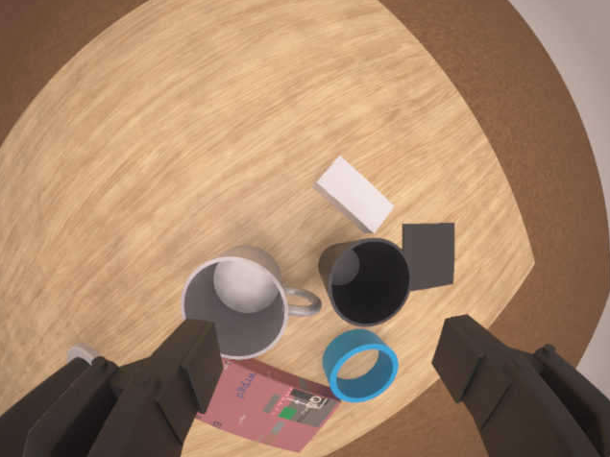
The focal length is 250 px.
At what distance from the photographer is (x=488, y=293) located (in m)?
0.345

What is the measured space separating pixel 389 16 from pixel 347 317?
0.493 meters

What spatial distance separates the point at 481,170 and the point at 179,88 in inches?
19.29

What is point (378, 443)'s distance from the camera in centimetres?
127.2

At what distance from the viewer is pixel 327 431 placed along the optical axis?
1.011 ft

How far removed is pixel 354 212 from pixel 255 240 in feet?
0.399

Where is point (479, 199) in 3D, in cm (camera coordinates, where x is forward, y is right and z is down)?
(33.9, 29.1, -4.8)

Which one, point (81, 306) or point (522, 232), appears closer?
point (81, 306)

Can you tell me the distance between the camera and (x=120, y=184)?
0.266 metres

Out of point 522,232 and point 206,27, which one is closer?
point 206,27

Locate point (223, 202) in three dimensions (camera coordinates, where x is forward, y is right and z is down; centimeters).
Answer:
(28.7, -9.8, -3.2)

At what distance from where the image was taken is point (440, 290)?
1.079 ft

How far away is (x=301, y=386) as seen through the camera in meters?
0.277

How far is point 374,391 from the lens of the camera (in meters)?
0.270

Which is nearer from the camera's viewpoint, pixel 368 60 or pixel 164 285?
pixel 164 285

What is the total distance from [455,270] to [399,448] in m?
1.998

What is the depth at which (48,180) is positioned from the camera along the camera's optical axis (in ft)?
0.797

